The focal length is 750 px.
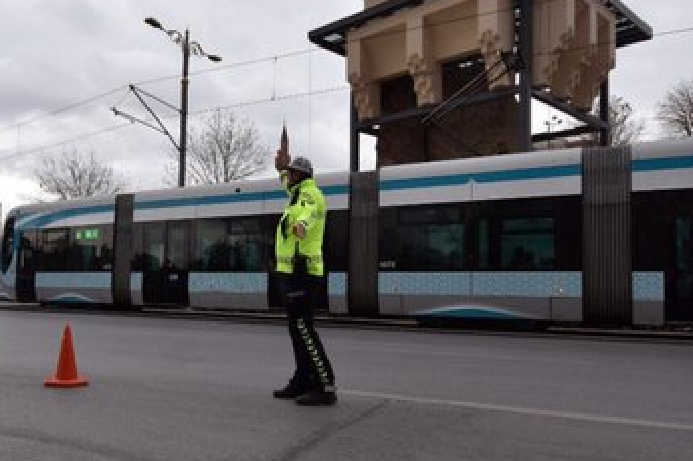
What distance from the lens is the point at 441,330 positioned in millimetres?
15010

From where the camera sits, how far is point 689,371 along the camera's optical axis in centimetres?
880

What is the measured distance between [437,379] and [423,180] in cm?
869

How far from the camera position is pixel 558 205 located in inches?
572

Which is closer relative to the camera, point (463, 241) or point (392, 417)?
point (392, 417)

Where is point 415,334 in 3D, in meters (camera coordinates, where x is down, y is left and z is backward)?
(1.87, -1.16, -13.74)

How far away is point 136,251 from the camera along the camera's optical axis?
64.5 feet

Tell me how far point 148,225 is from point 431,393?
14.3 m

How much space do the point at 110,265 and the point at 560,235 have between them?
38.9 feet

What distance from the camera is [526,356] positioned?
982 cm

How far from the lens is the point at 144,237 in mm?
19565

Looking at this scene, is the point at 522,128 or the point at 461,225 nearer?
the point at 461,225

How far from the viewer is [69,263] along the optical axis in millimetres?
21048

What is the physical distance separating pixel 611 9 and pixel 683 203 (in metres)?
15.4

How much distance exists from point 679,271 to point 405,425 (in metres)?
9.93

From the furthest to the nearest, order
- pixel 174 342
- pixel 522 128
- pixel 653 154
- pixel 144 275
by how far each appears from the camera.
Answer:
pixel 522 128
pixel 144 275
pixel 653 154
pixel 174 342

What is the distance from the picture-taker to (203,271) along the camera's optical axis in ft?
60.5

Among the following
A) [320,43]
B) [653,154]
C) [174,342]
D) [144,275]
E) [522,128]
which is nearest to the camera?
[174,342]

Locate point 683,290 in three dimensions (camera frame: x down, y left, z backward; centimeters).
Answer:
(102, -545, -1366)

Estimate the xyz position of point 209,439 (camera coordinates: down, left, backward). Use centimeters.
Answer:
(129, 85, -450)

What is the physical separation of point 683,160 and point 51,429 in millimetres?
12123

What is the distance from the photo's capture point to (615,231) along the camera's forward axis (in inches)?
557

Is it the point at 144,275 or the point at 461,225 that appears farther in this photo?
the point at 144,275
